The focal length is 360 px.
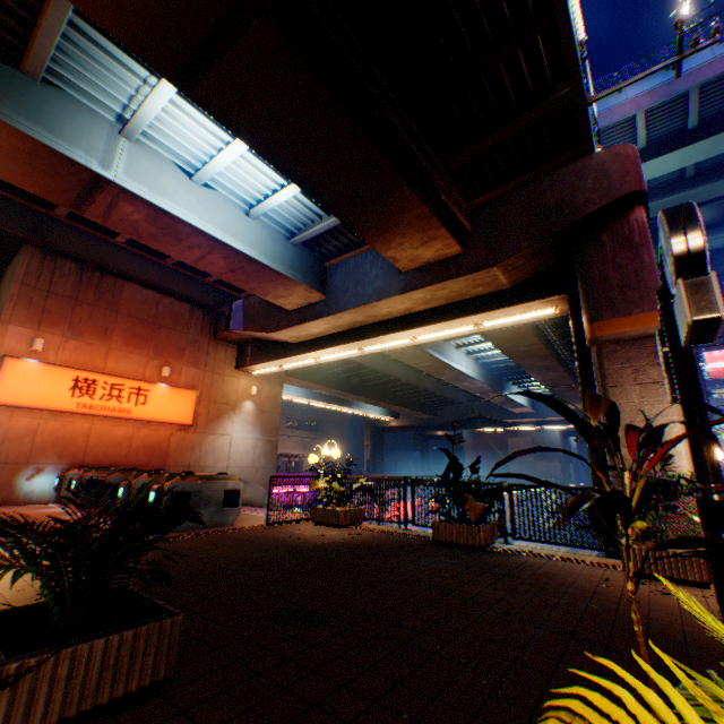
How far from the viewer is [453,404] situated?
1764 inches

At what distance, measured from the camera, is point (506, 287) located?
10930 mm

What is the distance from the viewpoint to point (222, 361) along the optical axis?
18.4 meters

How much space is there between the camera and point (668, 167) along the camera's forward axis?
26188 millimetres

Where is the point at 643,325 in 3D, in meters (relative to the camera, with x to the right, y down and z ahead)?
(6.15, -0.80, 7.92)

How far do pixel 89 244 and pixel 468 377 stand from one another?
863 inches

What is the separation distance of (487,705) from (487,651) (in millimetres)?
803

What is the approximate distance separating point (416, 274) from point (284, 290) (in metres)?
4.97

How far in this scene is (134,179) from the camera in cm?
870

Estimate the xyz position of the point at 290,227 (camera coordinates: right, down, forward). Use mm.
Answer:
(-2415, -4507, 12172)

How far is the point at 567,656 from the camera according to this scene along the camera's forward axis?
3105 millimetres

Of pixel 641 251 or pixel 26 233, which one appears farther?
pixel 26 233

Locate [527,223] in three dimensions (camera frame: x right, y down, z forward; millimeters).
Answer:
(4356, -3643, 9516)

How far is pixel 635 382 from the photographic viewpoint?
786cm

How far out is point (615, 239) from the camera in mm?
8648

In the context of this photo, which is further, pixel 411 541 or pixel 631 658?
pixel 411 541

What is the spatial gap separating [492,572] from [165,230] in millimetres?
11097

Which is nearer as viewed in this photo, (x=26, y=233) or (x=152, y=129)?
(x=152, y=129)

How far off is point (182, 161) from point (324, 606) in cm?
1086

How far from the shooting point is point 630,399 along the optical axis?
784 centimetres

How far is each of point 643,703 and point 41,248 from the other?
1925cm

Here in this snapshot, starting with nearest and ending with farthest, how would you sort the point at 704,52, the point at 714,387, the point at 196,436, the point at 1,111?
the point at 1,111, the point at 196,436, the point at 704,52, the point at 714,387

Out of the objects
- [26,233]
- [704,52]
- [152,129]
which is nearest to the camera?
[152,129]
